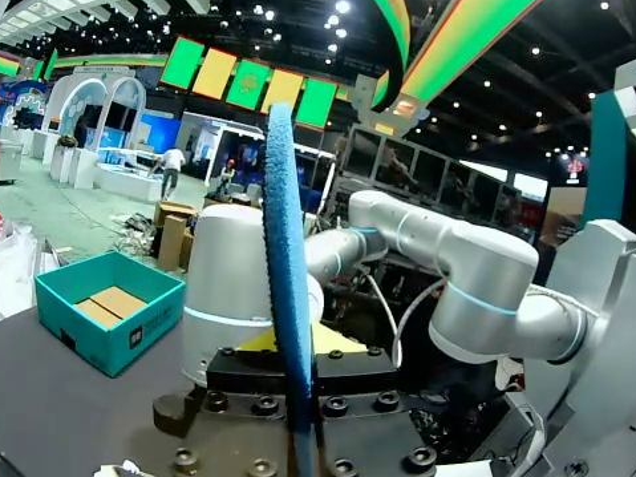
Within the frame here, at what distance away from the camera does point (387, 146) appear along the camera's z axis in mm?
2190

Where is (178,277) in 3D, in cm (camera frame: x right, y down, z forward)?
(-144.4, 42.0, 266.2)

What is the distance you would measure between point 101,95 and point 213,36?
12.175ft

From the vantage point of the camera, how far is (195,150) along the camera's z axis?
6609mm

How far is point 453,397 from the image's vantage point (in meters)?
1.795

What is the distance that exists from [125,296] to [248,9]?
717.2 centimetres

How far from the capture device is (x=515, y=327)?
1.015 feet

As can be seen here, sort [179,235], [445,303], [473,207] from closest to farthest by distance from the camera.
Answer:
1. [445,303]
2. [473,207]
3. [179,235]

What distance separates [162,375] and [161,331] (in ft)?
0.534

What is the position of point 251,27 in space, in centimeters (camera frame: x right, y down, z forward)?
(-172.1, -547.3, 566.6)

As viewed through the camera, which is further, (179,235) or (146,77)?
(146,77)

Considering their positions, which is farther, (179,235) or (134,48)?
(134,48)

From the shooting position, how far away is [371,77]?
6.533 metres

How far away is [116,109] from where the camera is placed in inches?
175.57

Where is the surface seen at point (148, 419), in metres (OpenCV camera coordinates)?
(-0.341, 0.379, 0.408)

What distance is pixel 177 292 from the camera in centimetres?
74.0

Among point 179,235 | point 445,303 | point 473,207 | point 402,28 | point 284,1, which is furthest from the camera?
point 284,1

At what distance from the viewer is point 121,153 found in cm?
460.5

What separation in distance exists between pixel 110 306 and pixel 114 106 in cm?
605.9

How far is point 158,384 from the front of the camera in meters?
0.517

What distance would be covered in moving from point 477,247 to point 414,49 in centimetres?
630.6

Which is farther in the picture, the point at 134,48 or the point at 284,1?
the point at 134,48

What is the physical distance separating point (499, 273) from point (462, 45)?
5716 millimetres
